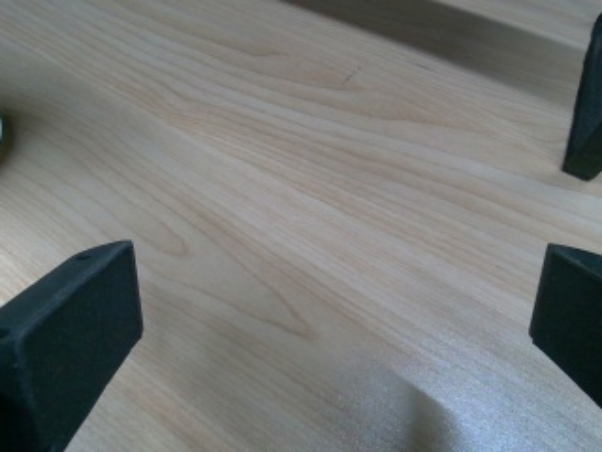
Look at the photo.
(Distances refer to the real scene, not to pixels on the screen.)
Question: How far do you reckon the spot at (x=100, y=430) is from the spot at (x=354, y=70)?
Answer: 27.5 centimetres or so.

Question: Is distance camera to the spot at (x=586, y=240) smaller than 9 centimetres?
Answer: No.

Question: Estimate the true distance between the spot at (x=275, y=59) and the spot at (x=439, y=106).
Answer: Around 12.9 centimetres, point to point.

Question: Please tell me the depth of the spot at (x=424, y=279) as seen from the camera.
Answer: About 19.4 centimetres.

